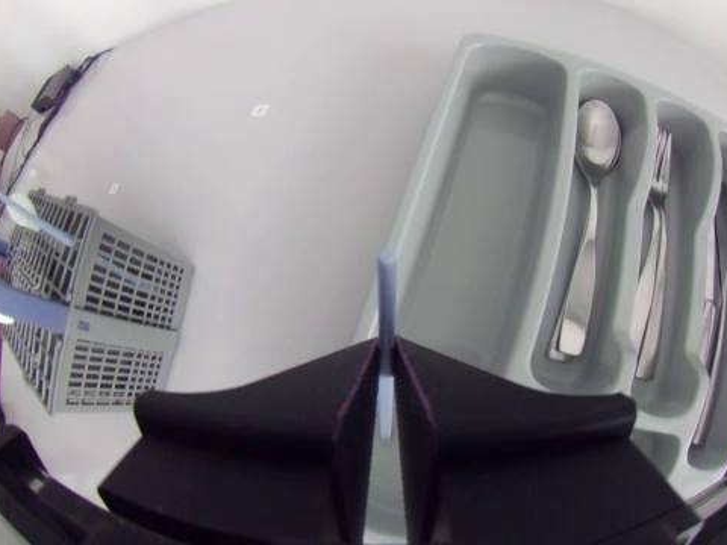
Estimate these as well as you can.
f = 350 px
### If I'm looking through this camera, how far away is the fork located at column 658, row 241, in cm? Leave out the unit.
18.4

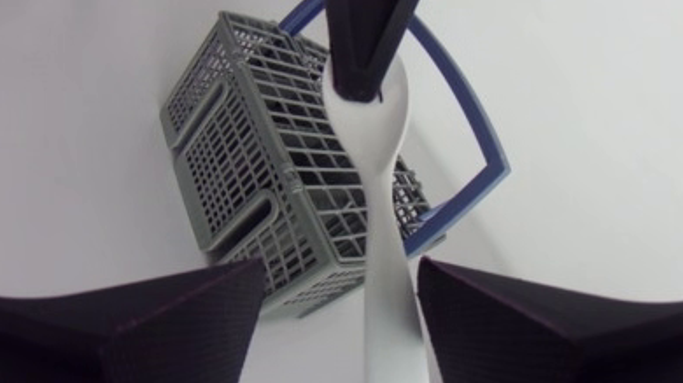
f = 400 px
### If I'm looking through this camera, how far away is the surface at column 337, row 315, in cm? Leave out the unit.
35.7

